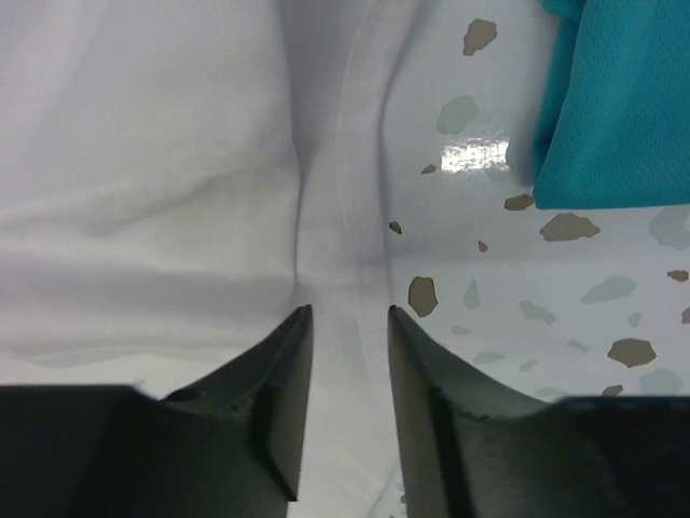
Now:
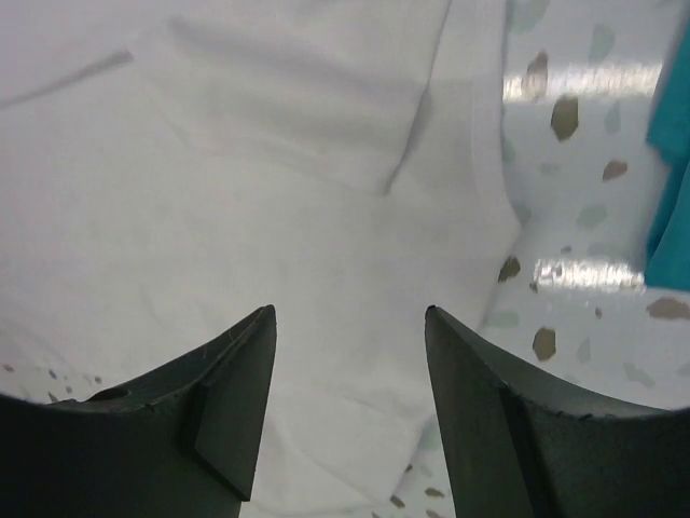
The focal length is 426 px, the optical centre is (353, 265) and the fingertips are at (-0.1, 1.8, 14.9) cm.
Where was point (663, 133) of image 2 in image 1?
out of view
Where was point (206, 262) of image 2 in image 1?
out of view
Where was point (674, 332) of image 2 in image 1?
[575, 255]
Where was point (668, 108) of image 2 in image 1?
out of view
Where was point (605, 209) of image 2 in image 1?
[474, 101]
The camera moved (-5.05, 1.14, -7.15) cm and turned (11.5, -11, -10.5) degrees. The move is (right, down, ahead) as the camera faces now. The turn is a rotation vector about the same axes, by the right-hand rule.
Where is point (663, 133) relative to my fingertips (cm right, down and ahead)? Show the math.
In image 1: out of view, so can't triangulate
Estimated depth ~ 18.3 cm
Right of the camera ~ 13.5 cm
Down from the camera ~ -5.8 cm
From the fingertips = (right, down, depth) - fingertips = (13.5, -5.8, 18.3) - (-0.1, 1.8, 14.9) = (13.6, -7.6, 3.4) cm
Would closing now pinch that exact spot? no
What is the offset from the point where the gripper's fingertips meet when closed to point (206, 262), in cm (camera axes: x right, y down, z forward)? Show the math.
In image 1: out of view, so can't triangulate
Estimated depth ~ 28.9 cm
Right of the camera = (x - centre x) * depth / focal length = (206 - 353) * 28.9 / 426 = -10.0 cm
Down from the camera = (y - centre y) * depth / focal length = (262 - 265) * 28.9 / 426 = -0.2 cm
From the fingertips = (right, down, depth) - fingertips = (-10.0, -0.2, 28.9) - (-0.1, 1.8, 14.9) = (-9.9, -2.0, 14.0) cm
Would closing now pinch that exact spot? no
